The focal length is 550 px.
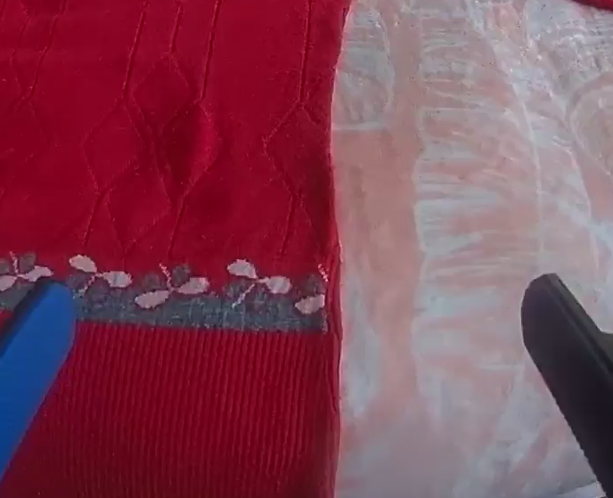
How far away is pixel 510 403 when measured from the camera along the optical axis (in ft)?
0.811

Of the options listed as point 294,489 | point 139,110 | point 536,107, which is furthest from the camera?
point 536,107

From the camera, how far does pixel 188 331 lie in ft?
0.804

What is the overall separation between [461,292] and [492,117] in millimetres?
116

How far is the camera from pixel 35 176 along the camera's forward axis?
26.7 centimetres

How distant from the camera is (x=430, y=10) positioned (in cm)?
34.5

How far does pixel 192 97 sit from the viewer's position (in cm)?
29.4

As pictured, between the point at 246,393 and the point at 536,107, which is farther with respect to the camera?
the point at 536,107

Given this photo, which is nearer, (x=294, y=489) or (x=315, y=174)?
(x=294, y=489)

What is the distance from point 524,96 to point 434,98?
6.5cm

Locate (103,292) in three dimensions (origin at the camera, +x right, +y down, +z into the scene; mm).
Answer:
(-96, 24, 248)

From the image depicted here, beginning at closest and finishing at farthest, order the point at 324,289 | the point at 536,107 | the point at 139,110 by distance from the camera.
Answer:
the point at 324,289
the point at 139,110
the point at 536,107

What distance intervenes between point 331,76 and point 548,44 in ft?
0.560

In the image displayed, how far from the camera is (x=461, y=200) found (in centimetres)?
29.1

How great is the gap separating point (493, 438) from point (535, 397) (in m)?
0.030

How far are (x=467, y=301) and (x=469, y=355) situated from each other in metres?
0.029

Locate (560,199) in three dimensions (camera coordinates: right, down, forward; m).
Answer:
(0.150, -0.024, 0.298)

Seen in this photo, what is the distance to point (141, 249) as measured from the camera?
0.261m

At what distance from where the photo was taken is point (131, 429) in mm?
225

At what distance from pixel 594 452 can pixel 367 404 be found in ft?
0.542

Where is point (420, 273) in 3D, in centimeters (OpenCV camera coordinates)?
(5.8, 1.3, 27.4)

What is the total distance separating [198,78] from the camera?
298 mm
